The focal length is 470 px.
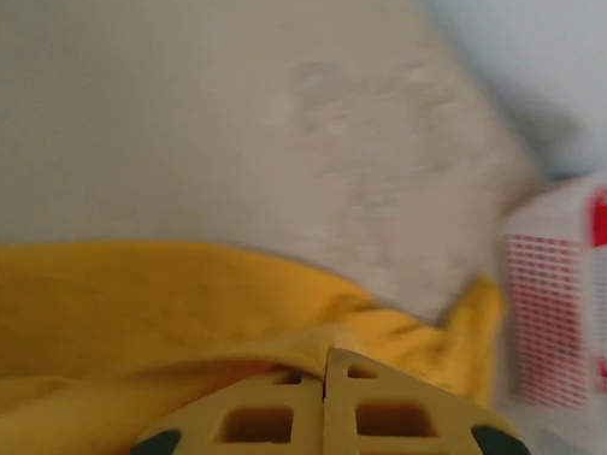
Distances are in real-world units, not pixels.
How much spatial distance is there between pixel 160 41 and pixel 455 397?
9.04 inches

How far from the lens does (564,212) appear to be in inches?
19.71

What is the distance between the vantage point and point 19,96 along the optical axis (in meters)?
0.196

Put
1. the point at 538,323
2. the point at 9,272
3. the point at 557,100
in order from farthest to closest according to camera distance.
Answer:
the point at 557,100, the point at 538,323, the point at 9,272

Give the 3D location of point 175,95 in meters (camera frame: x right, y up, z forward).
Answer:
(-0.068, 0.070, 0.248)

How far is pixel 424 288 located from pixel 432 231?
2.20 inches

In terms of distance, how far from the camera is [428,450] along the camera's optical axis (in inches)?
2.38

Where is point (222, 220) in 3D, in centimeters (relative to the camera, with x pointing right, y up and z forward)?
(-4.7, 0.4, 27.4)

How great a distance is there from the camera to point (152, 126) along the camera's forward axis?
0.787 feet

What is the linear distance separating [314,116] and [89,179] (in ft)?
0.536

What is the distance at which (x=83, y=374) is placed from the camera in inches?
8.42

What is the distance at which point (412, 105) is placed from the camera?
42.5 cm

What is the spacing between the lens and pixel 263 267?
29.0 cm

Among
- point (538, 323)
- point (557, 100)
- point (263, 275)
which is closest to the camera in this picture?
point (263, 275)

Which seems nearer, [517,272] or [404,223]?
[404,223]

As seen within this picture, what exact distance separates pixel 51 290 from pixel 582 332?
1.718 feet

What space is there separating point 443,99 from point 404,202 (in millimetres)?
131

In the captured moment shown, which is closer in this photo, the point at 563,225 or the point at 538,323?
the point at 563,225

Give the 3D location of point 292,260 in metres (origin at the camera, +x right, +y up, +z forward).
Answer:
(-0.007, -0.022, 0.317)

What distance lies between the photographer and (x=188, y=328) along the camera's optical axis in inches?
9.89

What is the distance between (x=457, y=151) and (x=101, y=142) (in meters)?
0.377

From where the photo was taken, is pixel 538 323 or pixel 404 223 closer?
pixel 404 223

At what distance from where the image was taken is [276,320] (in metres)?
0.297
